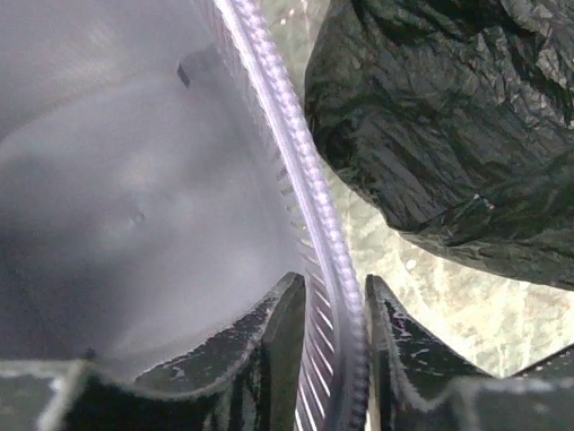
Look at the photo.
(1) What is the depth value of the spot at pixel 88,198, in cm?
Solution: 37.8 cm
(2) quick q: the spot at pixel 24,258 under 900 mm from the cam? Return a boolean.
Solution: true
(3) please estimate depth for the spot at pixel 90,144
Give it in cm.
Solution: 36.6 cm
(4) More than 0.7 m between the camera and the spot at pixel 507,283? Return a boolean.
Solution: false
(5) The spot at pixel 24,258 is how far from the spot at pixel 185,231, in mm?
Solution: 113 mm
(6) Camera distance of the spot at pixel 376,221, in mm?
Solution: 411 mm
